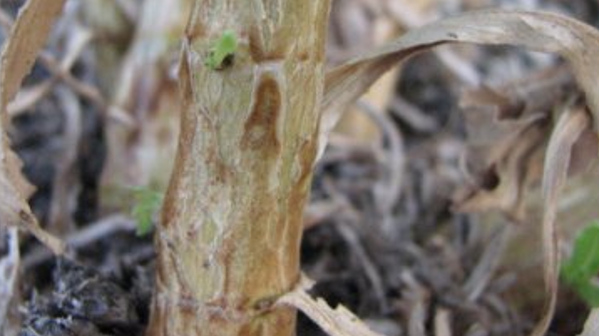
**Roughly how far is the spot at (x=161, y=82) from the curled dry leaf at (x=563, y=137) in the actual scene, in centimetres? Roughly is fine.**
9

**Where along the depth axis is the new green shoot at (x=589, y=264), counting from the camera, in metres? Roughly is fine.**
0.26

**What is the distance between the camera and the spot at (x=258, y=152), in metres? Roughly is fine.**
0.22

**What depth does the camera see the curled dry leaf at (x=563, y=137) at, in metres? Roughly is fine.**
0.24

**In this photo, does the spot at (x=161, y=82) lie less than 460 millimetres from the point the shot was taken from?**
Yes

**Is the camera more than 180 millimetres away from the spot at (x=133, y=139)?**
Yes

